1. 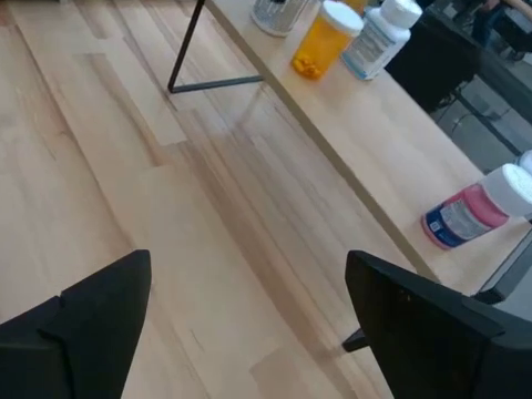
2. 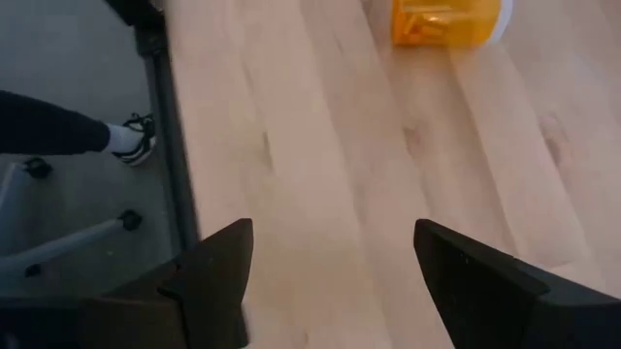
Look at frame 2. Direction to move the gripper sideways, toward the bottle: right.
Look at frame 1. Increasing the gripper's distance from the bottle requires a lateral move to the left.
